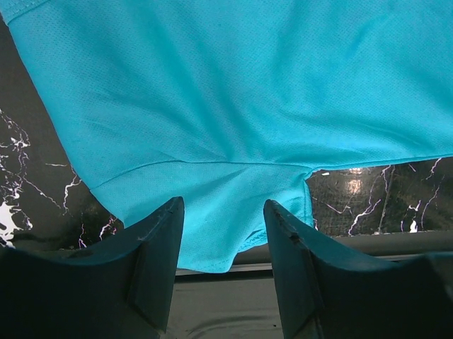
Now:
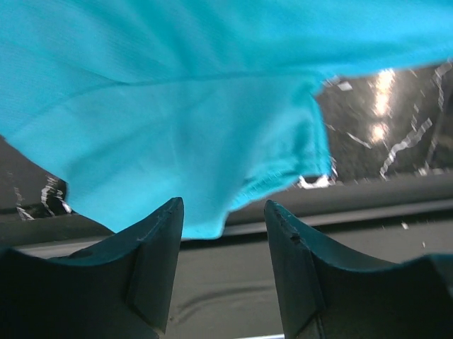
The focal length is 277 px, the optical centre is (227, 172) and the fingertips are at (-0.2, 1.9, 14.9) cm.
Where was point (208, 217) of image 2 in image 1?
[222, 255]
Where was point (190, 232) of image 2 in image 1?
[205, 266]
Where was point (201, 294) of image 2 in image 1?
[207, 320]
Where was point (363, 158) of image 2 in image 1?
[336, 221]
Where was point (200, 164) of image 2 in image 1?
[222, 217]
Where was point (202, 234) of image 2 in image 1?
[215, 268]
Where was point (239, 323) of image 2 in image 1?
out of view
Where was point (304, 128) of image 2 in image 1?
[297, 200]
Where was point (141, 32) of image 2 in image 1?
[201, 133]
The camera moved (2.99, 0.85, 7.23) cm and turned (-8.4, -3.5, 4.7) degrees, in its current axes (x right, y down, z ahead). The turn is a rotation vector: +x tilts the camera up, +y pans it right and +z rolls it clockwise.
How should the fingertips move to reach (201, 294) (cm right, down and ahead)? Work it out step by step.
In image 1: (207, 320)
Lens distortion: small
With the camera's turn undone = (207, 320) rotated by (8.4, 3.5, -4.7) degrees = (234, 272)
Parallax in x = 234 - 201 = 33 px
Pixels from centre = 234 - 227 = 7 px
Depth = (focal length × move right - pixels from centre × move ahead) / parallax = (277 × 2.99 - 7 × 7.23) / 33 = (828.23 - 50.61) / 33 = 777.62 / 33 = 23.6 cm
Right of the camera ≈ -2.2 cm
Down from the camera ≈ 10.5 cm
Offset = (right, down, depth) - fingertips = (-2.2, 10.5, 23.6) - (-0.2, 1.9, 14.9) = (-2.0, 8.6, 8.7) cm
Between the fingers? no
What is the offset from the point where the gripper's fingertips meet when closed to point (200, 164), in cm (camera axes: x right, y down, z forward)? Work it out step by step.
In image 1: (222, 217)
Lens distortion: small
With the camera's turn undone = (222, 217) rotated by (8.4, 3.5, -4.7) degrees = (241, 176)
Parallax in x = 241 - 200 = 41 px
Pixels from centre = 241 - 227 = 14 px
Depth = (focal length × move right - pixels from centre × move ahead) / parallax = (277 × 2.99 - 14 × 7.23) / 41 = (828.23 - 101.22) / 41 = 727.01 / 41 = 17.7 cm
Right of the camera = (x - centre x) × depth / focal length = (200 - 227) × 17.7 / 277 = -1.7 cm
Down from the camera = (y - centre y) × depth / focal length = (164 - 172) × 17.7 / 277 = -0.5 cm
Offset = (right, down, depth) - fingertips = (-1.7, -0.5, 17.7) - (-0.2, 1.9, 14.9) = (-1.5, -2.4, 2.8) cm
Between the fingers? no
